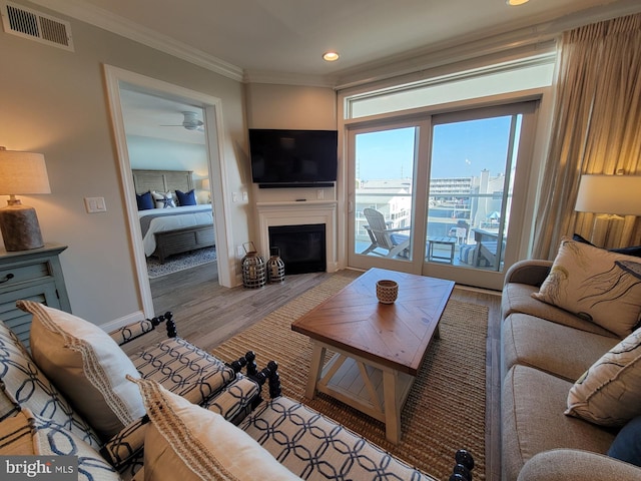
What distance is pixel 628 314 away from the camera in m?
1.34

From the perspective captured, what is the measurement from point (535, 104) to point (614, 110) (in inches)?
23.1

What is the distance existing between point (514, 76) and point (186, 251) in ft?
17.4

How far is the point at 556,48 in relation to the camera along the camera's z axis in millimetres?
2330

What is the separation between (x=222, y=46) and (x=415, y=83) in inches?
84.3

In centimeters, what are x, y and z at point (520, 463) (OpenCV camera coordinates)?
(61, 68, 79)

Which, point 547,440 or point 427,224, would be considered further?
point 427,224

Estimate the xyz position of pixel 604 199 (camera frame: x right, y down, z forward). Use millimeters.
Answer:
(2053, -293, 1886)

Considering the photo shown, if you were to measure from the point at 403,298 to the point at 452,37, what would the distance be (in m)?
2.61

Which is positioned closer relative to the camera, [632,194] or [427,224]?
[632,194]

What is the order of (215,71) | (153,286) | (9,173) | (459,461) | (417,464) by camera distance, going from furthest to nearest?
(153,286) > (215,71) > (9,173) > (417,464) > (459,461)

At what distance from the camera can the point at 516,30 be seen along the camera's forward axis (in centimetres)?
240

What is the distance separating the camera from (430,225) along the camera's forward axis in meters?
3.30

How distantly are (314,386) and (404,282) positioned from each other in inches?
42.1

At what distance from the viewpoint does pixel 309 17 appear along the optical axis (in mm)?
2221

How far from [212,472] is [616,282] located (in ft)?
6.73

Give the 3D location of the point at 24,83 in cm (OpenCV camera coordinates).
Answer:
(-203, -108, 179)

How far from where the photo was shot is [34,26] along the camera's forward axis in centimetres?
180

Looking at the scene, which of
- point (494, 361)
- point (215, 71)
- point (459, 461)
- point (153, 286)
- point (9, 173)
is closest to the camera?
point (459, 461)

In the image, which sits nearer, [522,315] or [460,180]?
[522,315]

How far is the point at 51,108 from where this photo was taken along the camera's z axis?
1906 mm

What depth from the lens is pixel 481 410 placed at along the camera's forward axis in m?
1.50

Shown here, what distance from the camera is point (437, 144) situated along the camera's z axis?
10.2 feet
